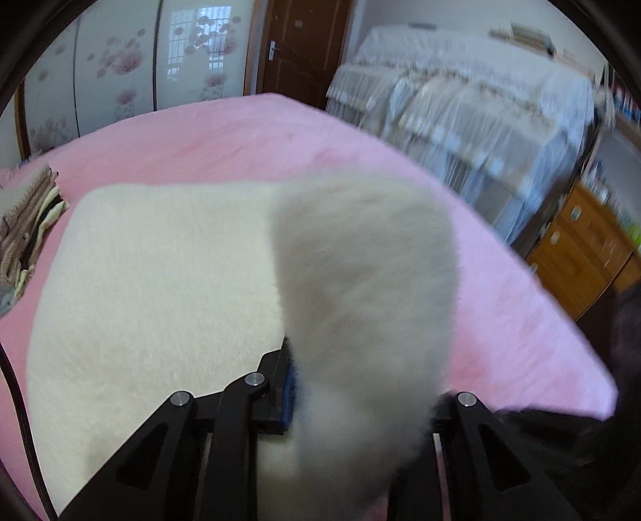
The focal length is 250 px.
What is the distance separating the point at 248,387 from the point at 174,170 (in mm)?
388

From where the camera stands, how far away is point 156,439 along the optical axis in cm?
4.7

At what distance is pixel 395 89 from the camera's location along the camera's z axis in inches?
37.57

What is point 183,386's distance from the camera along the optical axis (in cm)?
11.9

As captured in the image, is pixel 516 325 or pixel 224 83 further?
pixel 224 83

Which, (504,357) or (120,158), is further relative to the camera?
(120,158)

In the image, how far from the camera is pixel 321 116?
0.679 meters

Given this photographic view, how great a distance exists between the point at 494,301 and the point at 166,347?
1.000 ft

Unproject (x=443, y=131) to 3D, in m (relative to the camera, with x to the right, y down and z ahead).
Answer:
(0.519, -0.572, 0.802)

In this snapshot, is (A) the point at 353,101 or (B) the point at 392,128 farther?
(A) the point at 353,101

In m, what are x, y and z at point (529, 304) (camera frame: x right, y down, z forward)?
(0.272, 0.043, 0.229)

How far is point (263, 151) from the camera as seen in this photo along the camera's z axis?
0.404m

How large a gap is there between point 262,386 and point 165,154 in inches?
19.62

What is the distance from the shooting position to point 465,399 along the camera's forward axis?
2.52 inches

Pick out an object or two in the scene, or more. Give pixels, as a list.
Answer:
- wooden dresser (581, 249)
- cream fluffy garment (160, 273)

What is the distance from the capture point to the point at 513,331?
0.198 meters

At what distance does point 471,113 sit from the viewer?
68.5 cm

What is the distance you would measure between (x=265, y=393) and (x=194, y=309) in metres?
0.107
